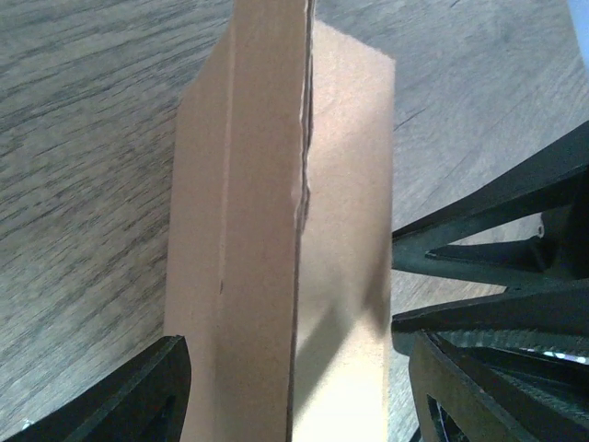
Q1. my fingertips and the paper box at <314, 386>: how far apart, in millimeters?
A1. 9 millimeters away.

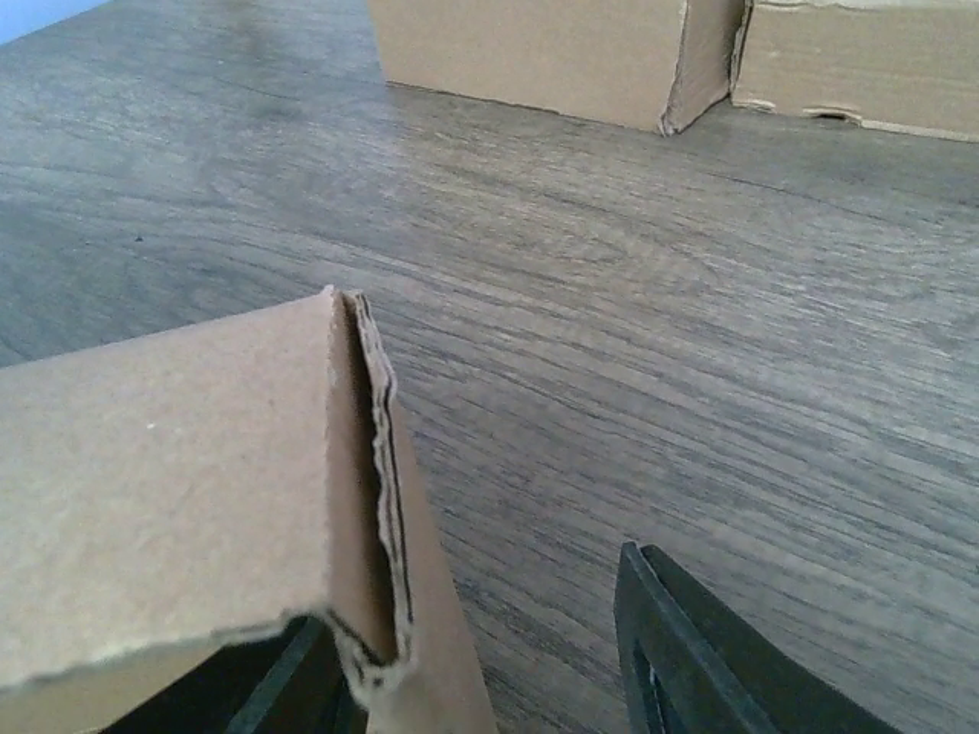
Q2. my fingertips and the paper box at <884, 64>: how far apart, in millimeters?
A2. 282 millimeters away.

